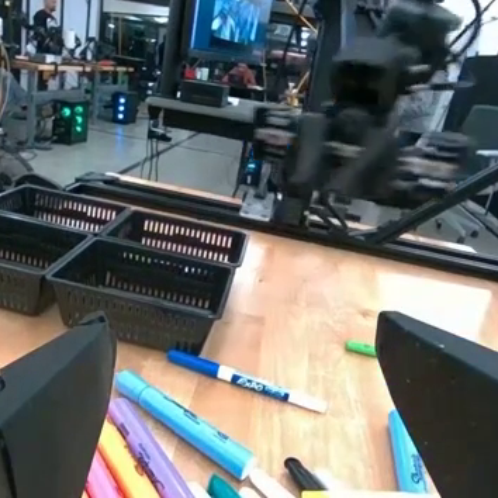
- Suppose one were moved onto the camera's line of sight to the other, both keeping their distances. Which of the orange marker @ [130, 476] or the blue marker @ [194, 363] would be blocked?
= the blue marker
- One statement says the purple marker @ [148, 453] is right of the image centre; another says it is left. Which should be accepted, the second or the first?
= the second
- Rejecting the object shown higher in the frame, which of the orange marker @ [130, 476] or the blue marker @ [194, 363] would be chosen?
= the orange marker
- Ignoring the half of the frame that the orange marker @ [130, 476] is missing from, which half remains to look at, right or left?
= left
